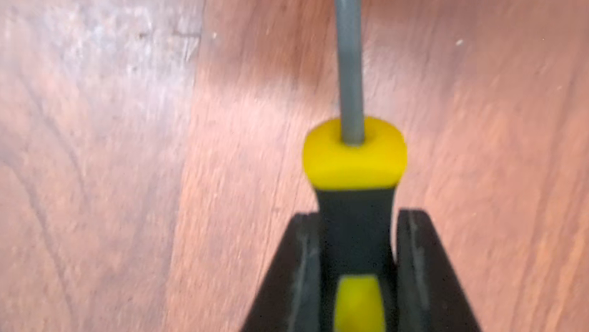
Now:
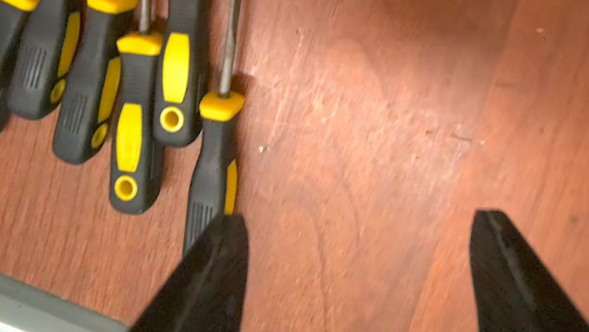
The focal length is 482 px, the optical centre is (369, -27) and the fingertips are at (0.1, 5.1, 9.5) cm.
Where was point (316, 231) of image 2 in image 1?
[23, 185]
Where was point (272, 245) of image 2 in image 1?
out of view
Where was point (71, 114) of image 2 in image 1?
out of view
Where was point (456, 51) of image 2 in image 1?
out of view
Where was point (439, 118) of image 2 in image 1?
[152, 15]
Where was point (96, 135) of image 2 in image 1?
out of view
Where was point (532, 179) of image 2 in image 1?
[283, 67]
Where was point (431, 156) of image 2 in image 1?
[152, 64]
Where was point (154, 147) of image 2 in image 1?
out of view
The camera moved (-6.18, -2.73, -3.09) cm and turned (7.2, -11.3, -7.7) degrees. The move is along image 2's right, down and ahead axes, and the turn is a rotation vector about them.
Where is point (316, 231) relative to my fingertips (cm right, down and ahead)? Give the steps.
In image 1: (23, 185)
Lens distortion: small
With the camera's turn undone = (23, 185) rotated by (-7.2, 11.3, 7.7) degrees = (110, 191)
Shift in x = 110 − 316 = -206 px
Pixels from centre = 110 − 369 = -259 px
Depth = (focal length × move right − pixels from centre × move ahead) / shift = (482 × (-6.18) − (-259) × (-3.09)) / (-206) = (-2978.76 − 800.31) / (-206) = -3779.07 / (-206) = 18.3 cm
Right of the camera ≈ -2.0 cm
Down from the camera ≈ 9.1 cm
From the fingertips = (right, down, depth) − fingertips = (-2.0, 9.1, 18.3) − (0.1, 5.1, 9.5) = (-2.1, 4.0, 8.8) cm
Would closing now pinch that exact spot? no
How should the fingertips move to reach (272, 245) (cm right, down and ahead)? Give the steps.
In image 1: out of view, so can't triangulate
Depth ≈ 18.7 cm
Right of the camera ≈ -3.8 cm
Down from the camera ≈ 9.9 cm
From the fingertips = (right, down, depth) − fingertips = (-3.8, 9.9, 18.7) − (0.1, 5.1, 9.5) = (-3.9, 4.8, 9.2) cm
Would closing now pinch that exact spot? no
